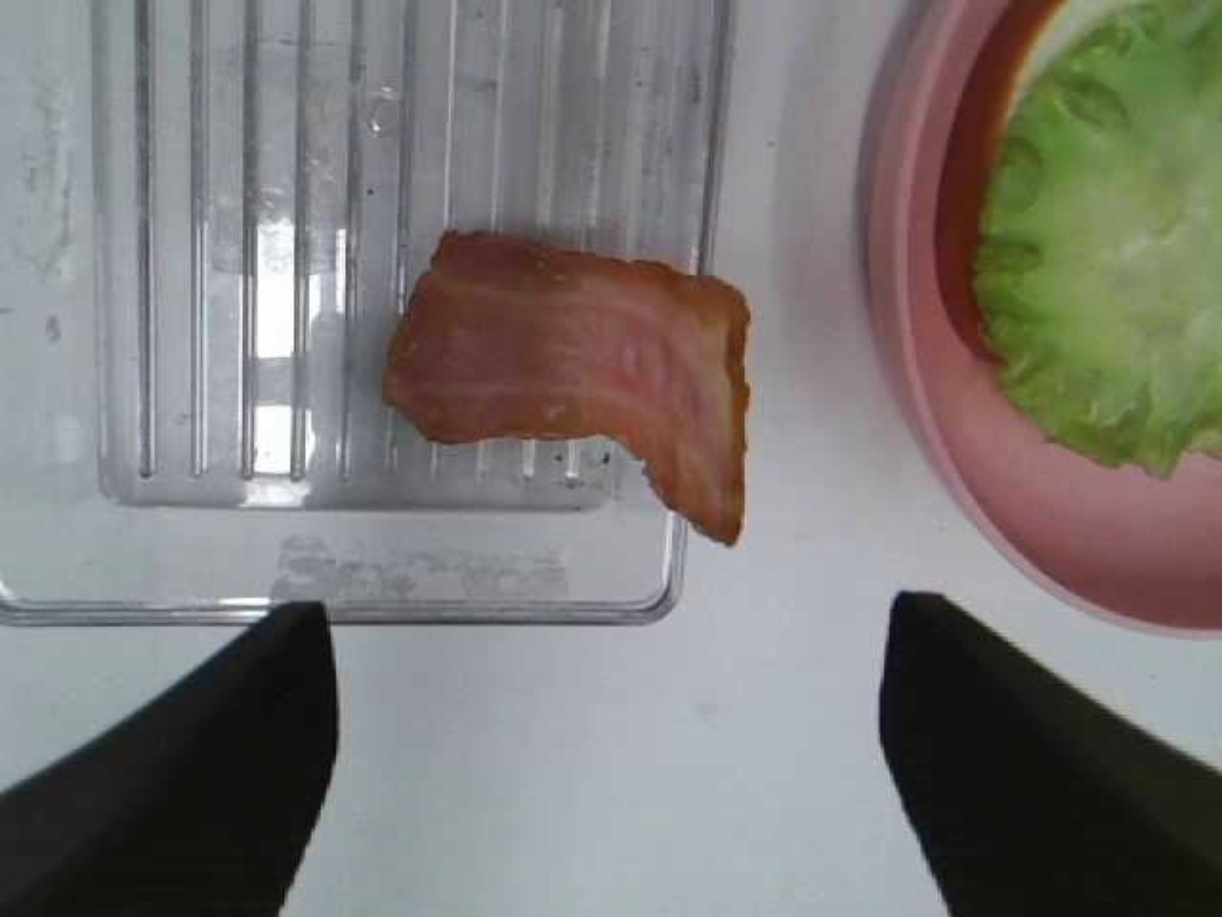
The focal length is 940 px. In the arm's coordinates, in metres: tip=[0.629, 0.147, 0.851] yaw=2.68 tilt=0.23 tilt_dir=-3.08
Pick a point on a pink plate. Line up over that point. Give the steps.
Pink plate: pixel (1121, 543)
Where the gripper would land: (507, 438)
Offset right in the picture ≈ 0.168 m
Offset up in the picture ≈ -0.034 m
Picture right, in the arm's axes = (cos(yaw), sin(yaw)) = (cos(2.68), sin(2.68)) = (-0.895, 0.445)
Picture up, in the arm's axes = (-sin(yaw), cos(yaw)) = (-0.445, -0.895)
Move = offset right * picture right + offset up * picture up = 0.168 * (-0.895, 0.445) + (-0.034) * (-0.445, -0.895) = (-0.135, 0.105) m
Target = tip + move = (0.629, 0.147) + (-0.135, 0.105) = (0.494, 0.252) m
Length of the move = sqrt((-0.135)^2 + 0.105^2) = 0.171 m
Lined up already (within 0.02 m)? 0.171 >= 0.02, so no
